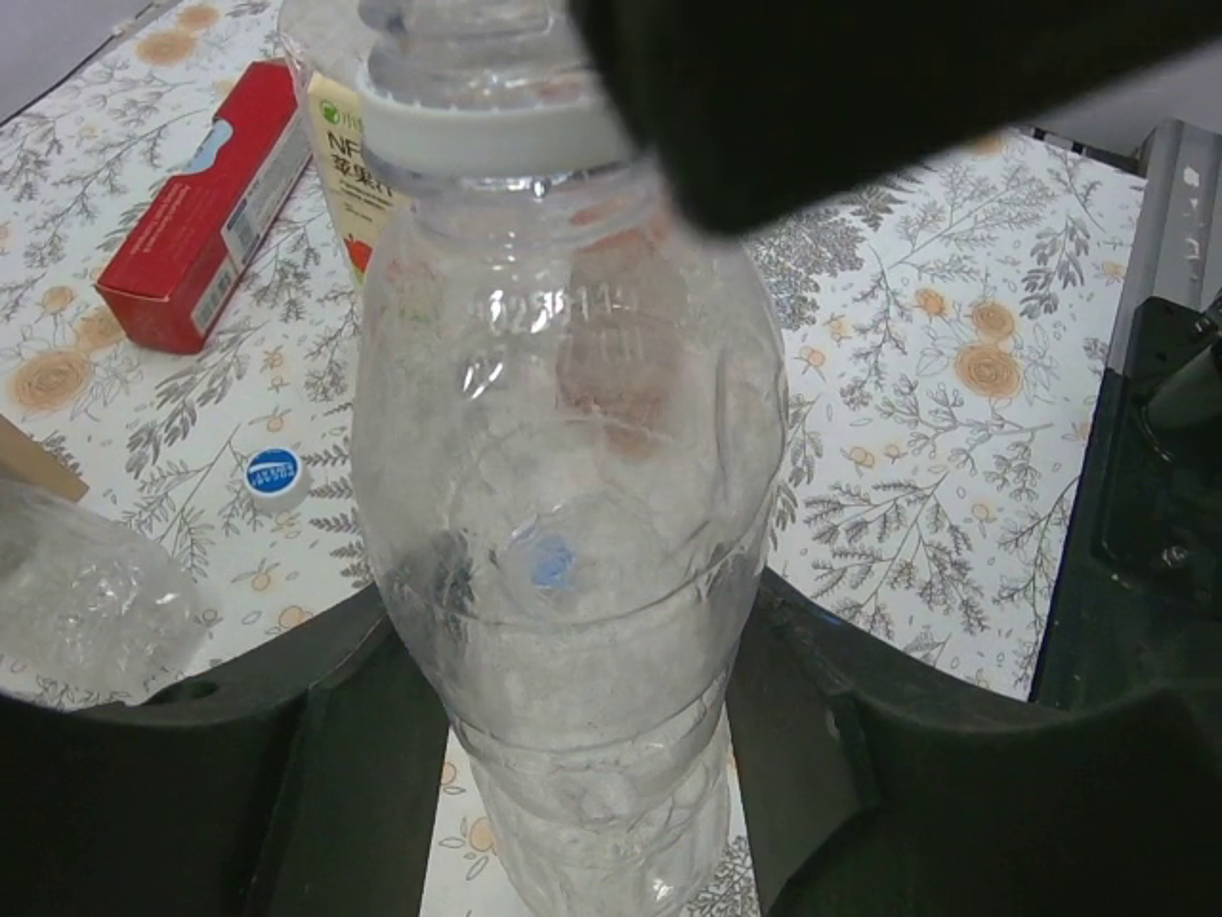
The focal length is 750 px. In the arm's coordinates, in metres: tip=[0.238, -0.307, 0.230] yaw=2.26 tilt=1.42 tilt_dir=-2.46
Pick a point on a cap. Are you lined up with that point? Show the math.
Cap: at (277, 476)
Where the gripper would land if lowered vertically: (589, 555)
Offset right in the picture ≈ -0.142 m
Offset up in the picture ≈ 0.121 m
Picture right, in the arm's axes = (cos(yaw), sin(yaw)) = (cos(2.26), sin(2.26)) = (-0.636, 0.772)
Picture up, in the arm's axes = (-sin(yaw), cos(yaw)) = (-0.772, -0.636)
Move = offset right × picture right + offset up × picture up = -0.142 × (-0.636, 0.772) + 0.121 × (-0.772, -0.636) = (-0.003, -0.187) m
Goal = tip + move = (0.238, -0.307) + (-0.003, -0.187) = (0.235, -0.494) m
Length of the move = √((-0.003)² + (-0.187)²) = 0.187 m
Lined up (within 0.02 m)? 0.187 ≥ 0.02, so no
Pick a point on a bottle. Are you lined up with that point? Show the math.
Bottle: at (100, 612)
Where the gripper would land if lowered vertically: (589, 555)
Offset right in the picture ≈ -0.216 m
Offset up in the picture ≈ 0.055 m (measured in the arm's xy plane; from this camera angle, the point appears below the landing spot)
Picture right, in the arm's axes = (cos(yaw), sin(yaw)) = (cos(2.26), sin(2.26)) = (-0.636, 0.772)
Picture up, in the arm's axes = (-sin(yaw), cos(yaw)) = (-0.772, -0.636)
Move = offset right × picture right + offset up × picture up = -0.216 × (-0.636, 0.772) + 0.055 × (-0.772, -0.636) = (0.095, -0.202) m
Goal = tip + move = (0.238, -0.307) + (0.095, -0.202) = (0.333, -0.509) m
Length of the move = √(0.095² + (-0.202)²) = 0.223 m
Lined up (within 0.02 m)? 0.223 ≥ 0.02, so no
